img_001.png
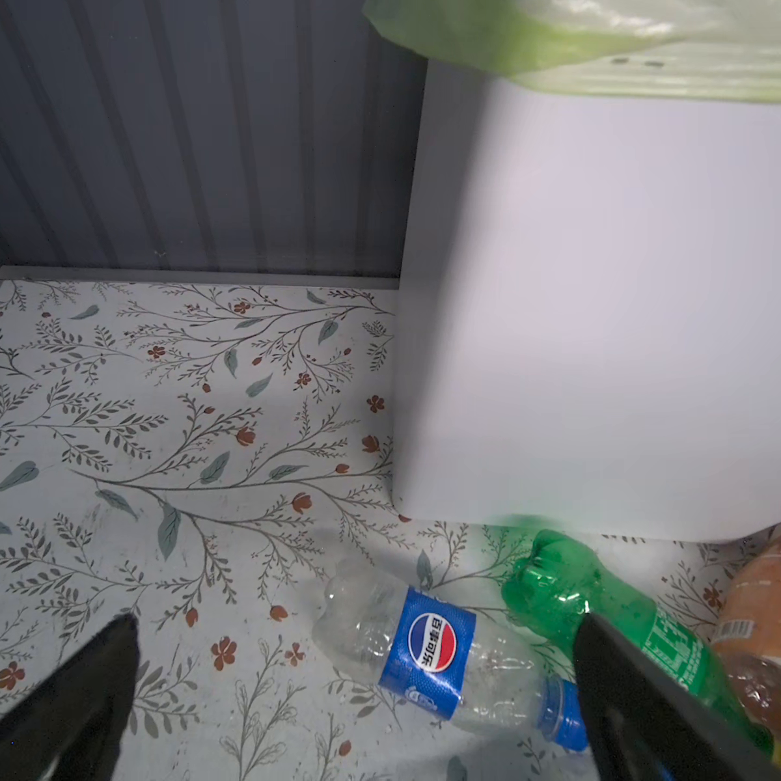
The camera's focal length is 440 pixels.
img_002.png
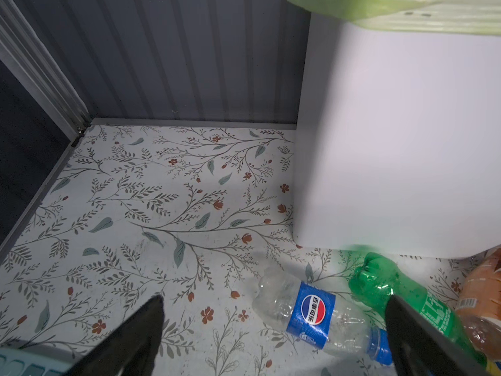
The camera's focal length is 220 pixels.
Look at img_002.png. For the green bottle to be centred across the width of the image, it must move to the left.
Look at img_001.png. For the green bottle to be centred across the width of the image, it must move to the left.
